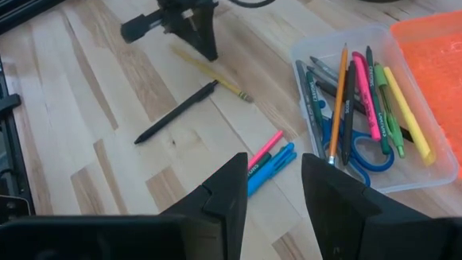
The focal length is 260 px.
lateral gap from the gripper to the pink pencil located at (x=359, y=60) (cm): right 13.6
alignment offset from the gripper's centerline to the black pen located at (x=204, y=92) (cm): left 7.8, down 4.2
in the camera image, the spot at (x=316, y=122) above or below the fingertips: above
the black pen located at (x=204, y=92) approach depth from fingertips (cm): 27.1
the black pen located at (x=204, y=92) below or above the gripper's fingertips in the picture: above
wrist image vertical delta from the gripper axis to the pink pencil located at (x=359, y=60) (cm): up 0.6
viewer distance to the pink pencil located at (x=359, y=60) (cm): 34.7
